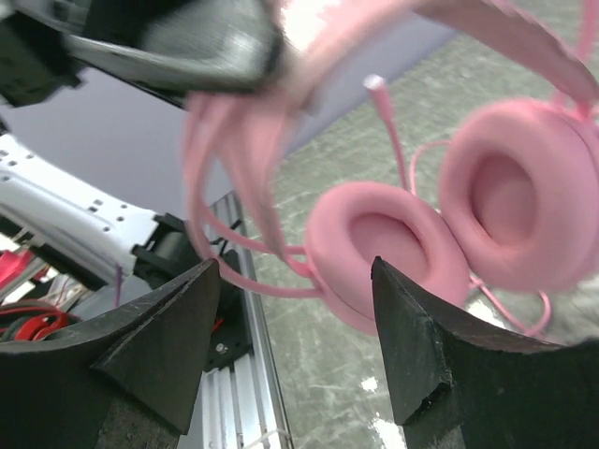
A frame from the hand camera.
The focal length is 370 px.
**Question:** Find the distance between point (448,179) and the camera. Use cm.
**Answer:** 22.2

**Question:** Tell me how far into the scene point (481,313) sits, measured from the camera. Use cm.
**Answer:** 31.9

**Question:** Who's farther from the camera here, point (99,106) or point (375,194)?
**Answer:** point (99,106)

**Question:** Estimate the distance from the camera to point (436,177). Use cm.
**Answer:** 46.3

**Question:** Give the 3D distance separating point (328,37) and point (292,329). Use cm.
**Answer:** 38.2

**Question:** closest to cam between point (292,329) and point (328,37)?
**Answer:** point (328,37)

**Question:** I'd like to know the distance between point (99,106) and point (448,179). Use cm.
**Answer:** 60.6

